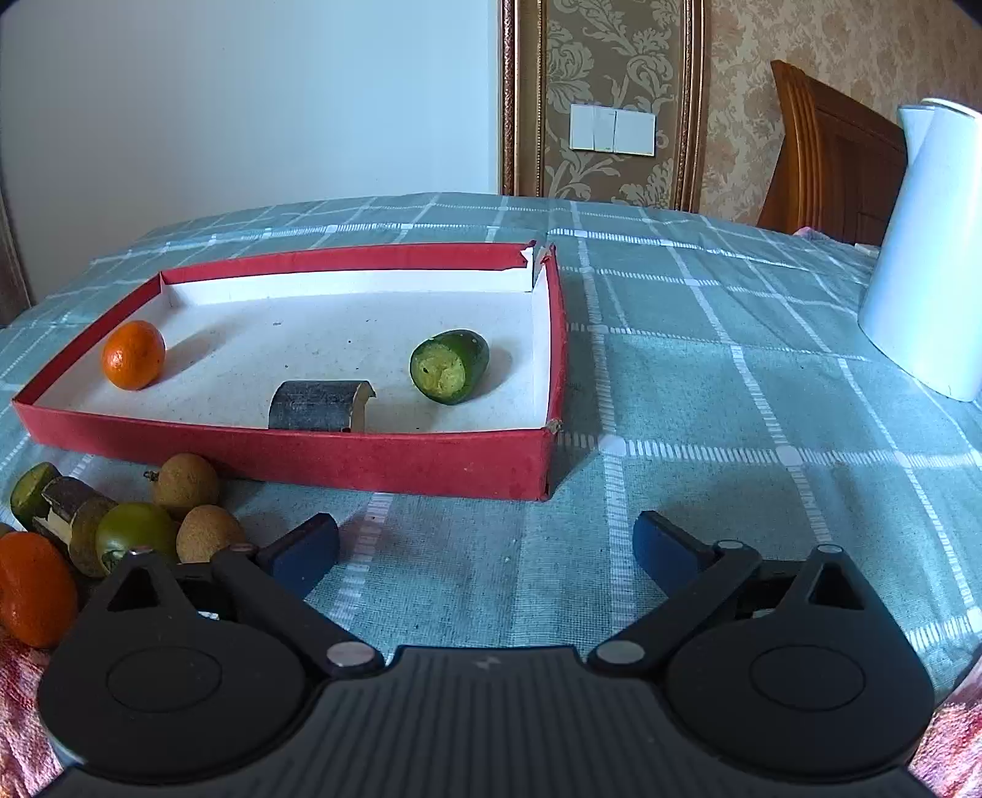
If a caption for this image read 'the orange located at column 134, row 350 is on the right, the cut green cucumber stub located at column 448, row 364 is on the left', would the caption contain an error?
Yes
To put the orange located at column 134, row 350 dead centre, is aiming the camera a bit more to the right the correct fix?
No
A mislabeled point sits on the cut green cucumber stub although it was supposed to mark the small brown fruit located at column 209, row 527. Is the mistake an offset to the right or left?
Right
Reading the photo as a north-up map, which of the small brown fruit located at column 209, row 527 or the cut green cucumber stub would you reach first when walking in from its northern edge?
The cut green cucumber stub
